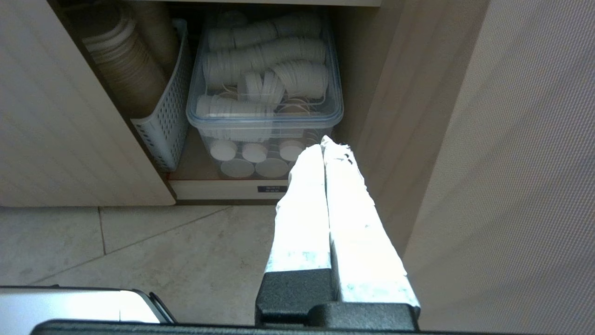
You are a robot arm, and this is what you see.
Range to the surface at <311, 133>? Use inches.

24 in

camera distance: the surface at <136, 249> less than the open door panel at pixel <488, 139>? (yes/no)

No

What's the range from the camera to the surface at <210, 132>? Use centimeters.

61 cm

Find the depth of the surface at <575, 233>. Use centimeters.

18 cm

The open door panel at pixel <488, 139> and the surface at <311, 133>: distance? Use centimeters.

38 cm

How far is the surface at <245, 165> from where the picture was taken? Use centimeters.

71 cm

